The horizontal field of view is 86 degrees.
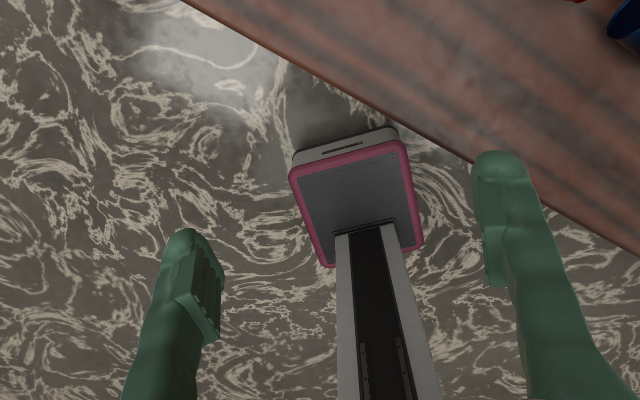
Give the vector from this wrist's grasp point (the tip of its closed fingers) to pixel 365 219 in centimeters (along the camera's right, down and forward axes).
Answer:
(14.8, 5.7, 103.4)

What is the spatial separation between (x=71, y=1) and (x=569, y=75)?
1375 mm

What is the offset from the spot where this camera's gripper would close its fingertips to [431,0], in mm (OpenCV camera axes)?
(122, -239, 263)

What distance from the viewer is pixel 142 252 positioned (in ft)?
5.16

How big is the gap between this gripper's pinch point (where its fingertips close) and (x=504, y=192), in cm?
6.0

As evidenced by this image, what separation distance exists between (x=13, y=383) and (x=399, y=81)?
2834 millimetres

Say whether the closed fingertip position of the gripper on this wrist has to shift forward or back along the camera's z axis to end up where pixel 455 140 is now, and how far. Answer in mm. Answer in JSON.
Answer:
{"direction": "forward", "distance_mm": 341}

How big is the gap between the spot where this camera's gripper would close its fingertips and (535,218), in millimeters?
67

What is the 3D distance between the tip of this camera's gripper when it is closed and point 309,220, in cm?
104.7

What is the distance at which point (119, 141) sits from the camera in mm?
1320

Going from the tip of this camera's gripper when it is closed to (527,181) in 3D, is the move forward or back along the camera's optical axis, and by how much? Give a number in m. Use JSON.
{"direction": "back", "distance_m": 0.032}

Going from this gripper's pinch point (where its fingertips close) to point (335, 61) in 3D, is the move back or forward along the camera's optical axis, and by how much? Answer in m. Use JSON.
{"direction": "forward", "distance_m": 0.297}

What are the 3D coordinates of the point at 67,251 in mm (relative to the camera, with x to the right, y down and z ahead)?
(-1157, 236, 1583)

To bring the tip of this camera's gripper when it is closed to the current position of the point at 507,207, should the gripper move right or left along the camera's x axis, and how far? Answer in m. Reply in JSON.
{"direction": "right", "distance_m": 0.045}

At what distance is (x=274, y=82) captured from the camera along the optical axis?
1.20 meters

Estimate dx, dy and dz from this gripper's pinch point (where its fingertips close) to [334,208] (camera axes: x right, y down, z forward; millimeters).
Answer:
(42, 20, 1018)

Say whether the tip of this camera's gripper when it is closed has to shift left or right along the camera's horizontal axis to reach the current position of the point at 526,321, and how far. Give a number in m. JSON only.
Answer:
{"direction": "right", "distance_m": 0.034}

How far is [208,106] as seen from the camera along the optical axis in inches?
49.05

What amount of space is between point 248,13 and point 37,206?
1562 mm

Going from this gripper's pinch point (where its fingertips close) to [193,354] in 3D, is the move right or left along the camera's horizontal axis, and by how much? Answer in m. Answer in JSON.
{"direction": "left", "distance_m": 0.043}
